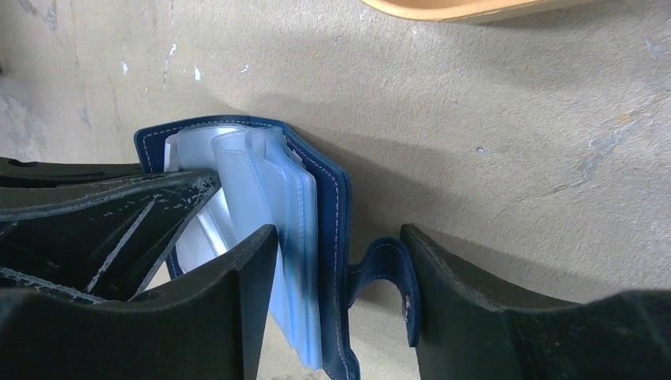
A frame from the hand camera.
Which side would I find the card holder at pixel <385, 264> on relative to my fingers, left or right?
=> The answer is right.
